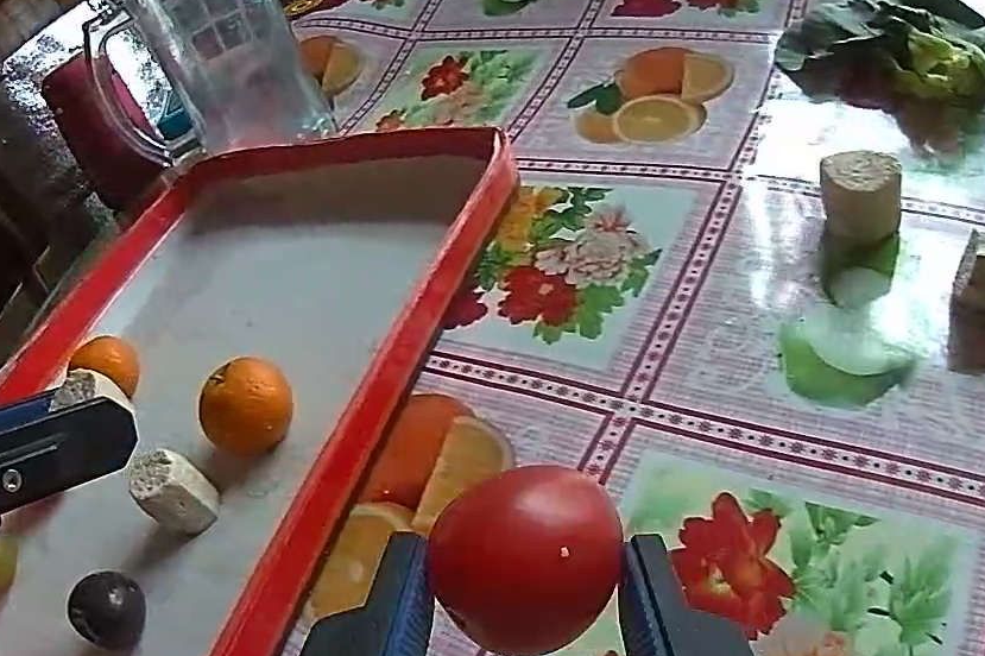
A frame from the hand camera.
Q: Pushing the small orange at (247, 397) from its left side in the image, would it travel toward the edge or the middle of the photo?
A: The middle.
Q: One person says the small orange at (247, 397) is left of the red tomato at (524, 553) in the camera view; another says right. Which word did the mistaken person use: left or right?
A: Right.
Q: If only the right half of the picture were blacked out, would the red-rimmed white tray at (326, 258) be mostly blacked out too?
A: No.
Q: In 'the small orange at (247, 397) is ___ the camera than the red tomato at (524, 553)', which phrase, farther from or closer to, would make the sentence wrong?
A: Closer to.
